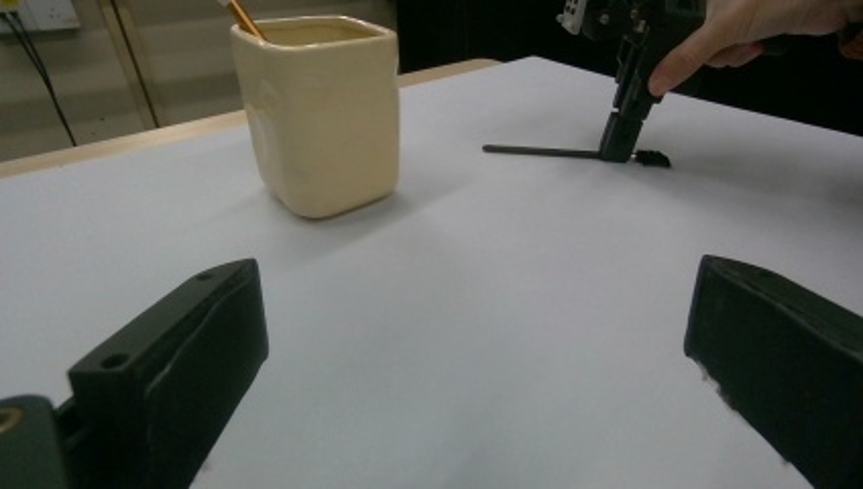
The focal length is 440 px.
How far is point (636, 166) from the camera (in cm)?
37.8
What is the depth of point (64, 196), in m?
0.312
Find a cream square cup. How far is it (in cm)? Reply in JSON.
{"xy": [318, 113], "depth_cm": 24.8}
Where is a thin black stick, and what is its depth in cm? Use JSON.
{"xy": [540, 153], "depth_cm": 39.1}
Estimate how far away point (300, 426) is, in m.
0.178
